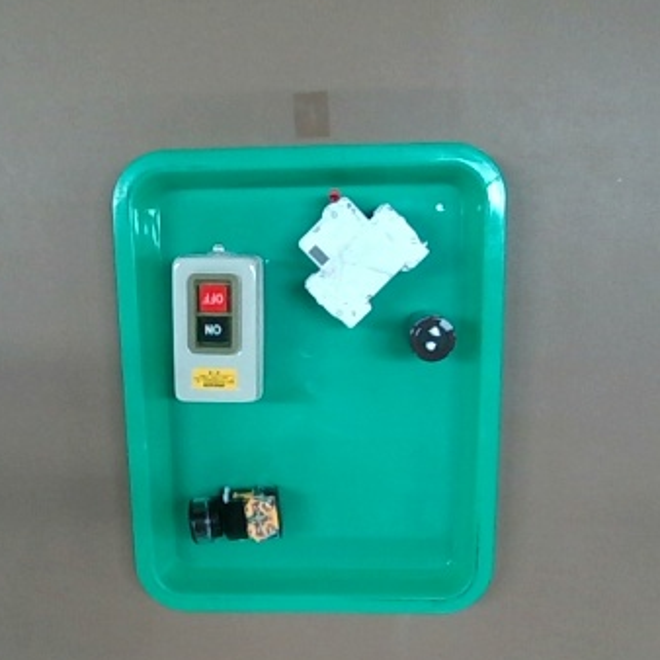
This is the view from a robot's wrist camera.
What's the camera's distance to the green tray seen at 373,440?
roughly 22.1 in
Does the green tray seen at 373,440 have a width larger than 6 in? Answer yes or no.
yes
